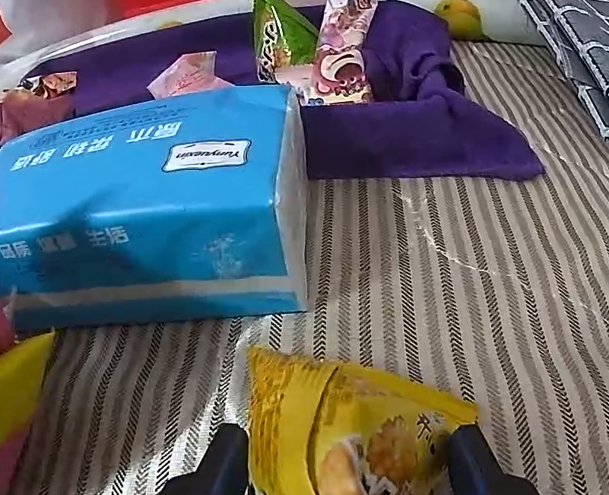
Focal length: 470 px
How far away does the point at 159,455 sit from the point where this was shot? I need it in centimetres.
13.6 cm.
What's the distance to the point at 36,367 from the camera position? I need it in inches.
4.4 in.
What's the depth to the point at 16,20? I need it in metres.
0.381 m.
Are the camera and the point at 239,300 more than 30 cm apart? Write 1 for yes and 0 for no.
0
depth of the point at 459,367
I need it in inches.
5.8 in.
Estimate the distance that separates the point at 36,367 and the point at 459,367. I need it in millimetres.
133 mm.
